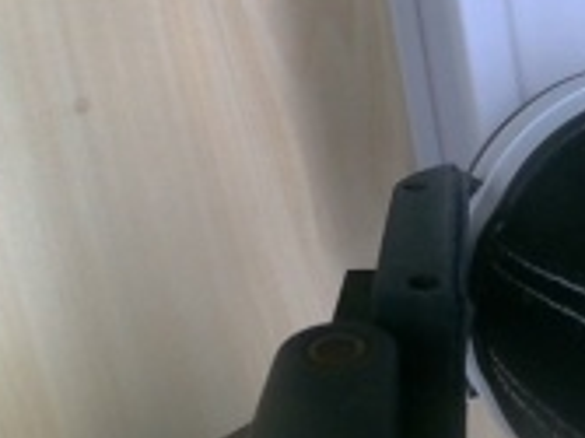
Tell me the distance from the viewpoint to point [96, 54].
~32.0 centimeters.
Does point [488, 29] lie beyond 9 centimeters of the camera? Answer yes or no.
Yes.
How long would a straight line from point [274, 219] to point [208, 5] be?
~9.0 centimeters.
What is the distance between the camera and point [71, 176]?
~33.0 centimeters.
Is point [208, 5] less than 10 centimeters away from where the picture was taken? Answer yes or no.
No.
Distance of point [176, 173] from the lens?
~32.6 centimeters.
